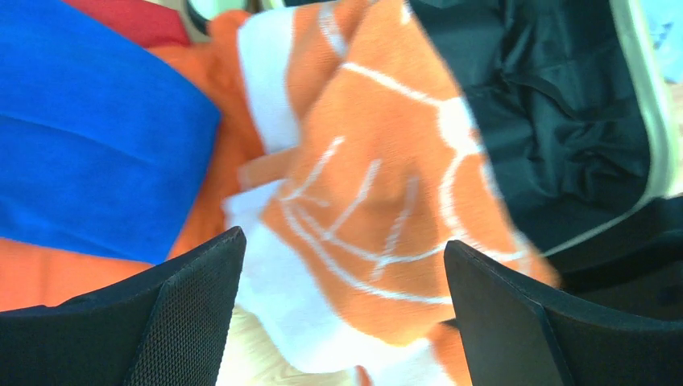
In this photo, the way the blue cloth seen at [109, 124] must go, left or right, to reach the orange-and-white cloth seen at [370, 184] is right.
In distance from the camera, the orange-and-white cloth seen at [370, 184] compared with the red garment seen at [148, 23] is closer.
the on-screen vertical direction for getting the red garment seen at [148, 23] to the orange-and-white cloth seen at [370, 184] is down
